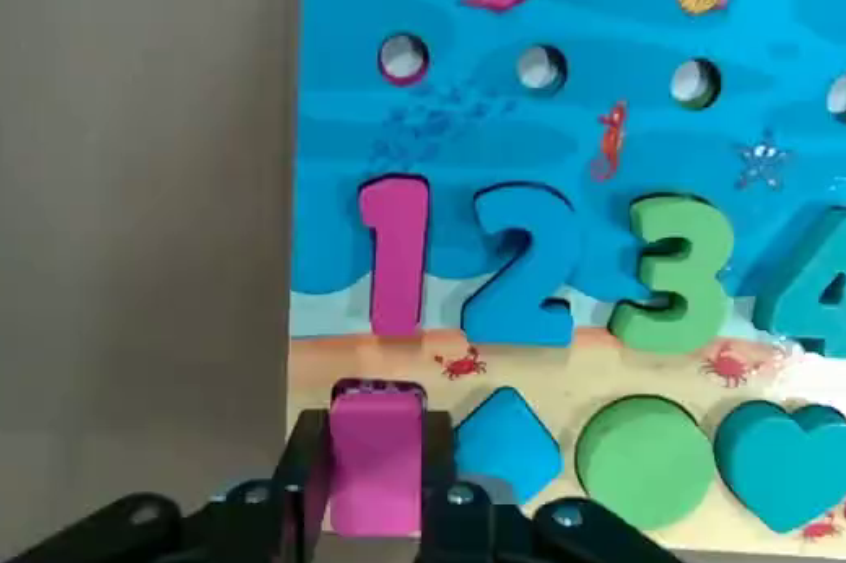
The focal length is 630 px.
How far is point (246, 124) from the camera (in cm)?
15.1
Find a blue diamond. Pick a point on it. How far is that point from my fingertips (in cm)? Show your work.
Where the fingertips would meet: pixel (377, 445), depth ~ 15.6 cm
Blue diamond: pixel (506, 440), depth ~ 15.9 cm
Ahead = object depth - fingertip depth = 15.9 - 15.6 = 0.3 cm
Right of the fingertips ~ 3.2 cm
Down from the fingertips ~ 0.0 cm
Straight-line distance = sqrt(ahead**2 + right**2 + down**2) = sqrt(0.3**2 + 3.2**2 + 0.0**2) = 3.2 cm
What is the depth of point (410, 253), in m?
0.15
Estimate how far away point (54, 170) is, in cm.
15.2
